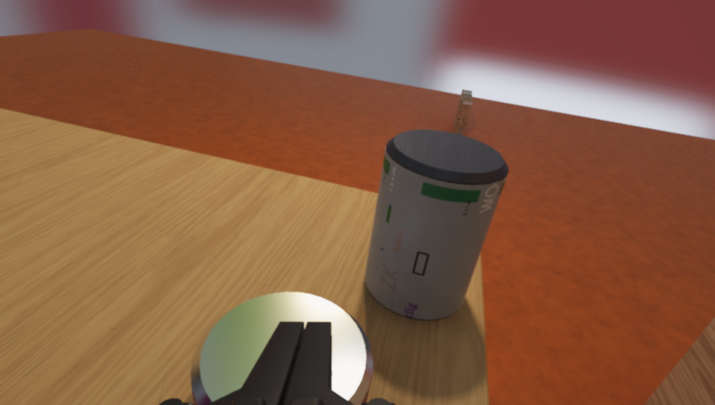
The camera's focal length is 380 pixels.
1. Estimate how far from the lens the can located at column 254, row 329 is.
7.5 in
2. The point at column 479, row 395 — depth?
8.4 in
3. Guess how far the point at column 587, row 272 is from the lens.
64.1 in
4. The point at column 578, row 180 is it farther from camera than the point at column 231, row 219?
Yes
5. Could you estimate how far the point at column 464, row 329 is from the camera?
10.0 in
6. how about the point at column 416, row 342, is it farther than 5 in from the camera
Yes
7. What's the camera depth reading for the point at column 146, row 319?
9.1 in
